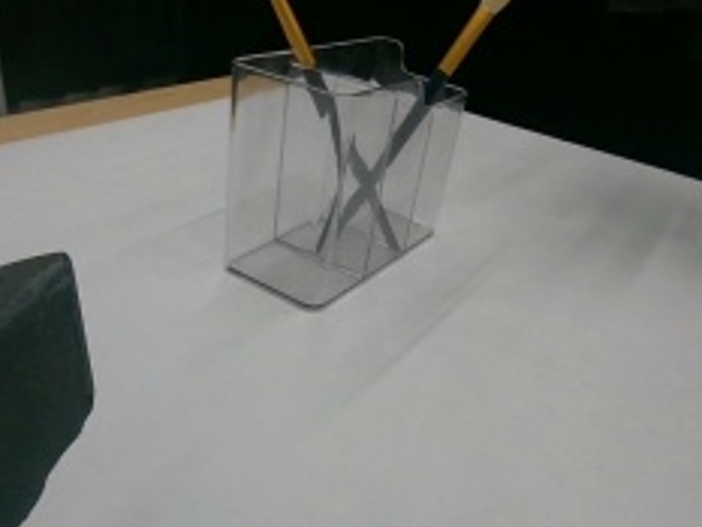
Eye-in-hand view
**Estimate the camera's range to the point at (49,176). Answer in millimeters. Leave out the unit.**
398

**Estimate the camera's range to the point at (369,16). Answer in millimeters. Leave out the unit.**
1115

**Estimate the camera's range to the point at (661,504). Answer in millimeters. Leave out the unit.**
228

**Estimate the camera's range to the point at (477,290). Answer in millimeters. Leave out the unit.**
344

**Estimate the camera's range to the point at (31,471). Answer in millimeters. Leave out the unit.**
67

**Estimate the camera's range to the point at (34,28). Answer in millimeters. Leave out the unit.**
1943

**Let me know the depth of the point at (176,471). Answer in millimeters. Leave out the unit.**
213

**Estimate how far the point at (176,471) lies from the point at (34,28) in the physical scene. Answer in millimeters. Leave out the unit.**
2070

